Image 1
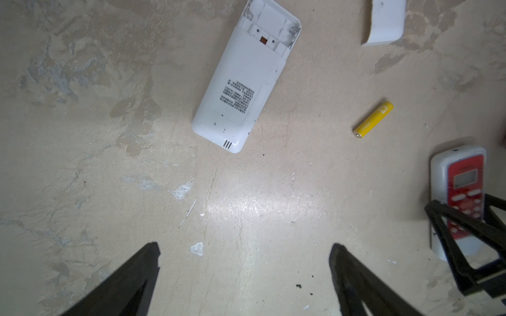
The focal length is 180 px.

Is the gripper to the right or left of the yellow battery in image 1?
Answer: left
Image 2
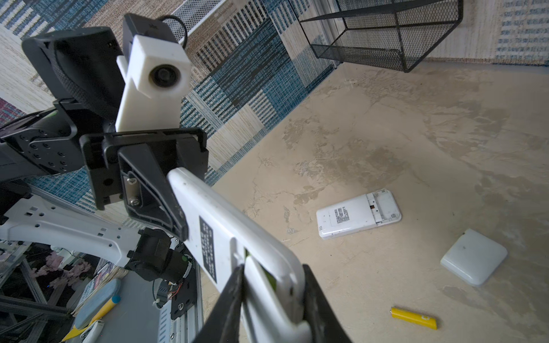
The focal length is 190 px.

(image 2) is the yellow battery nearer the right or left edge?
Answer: right
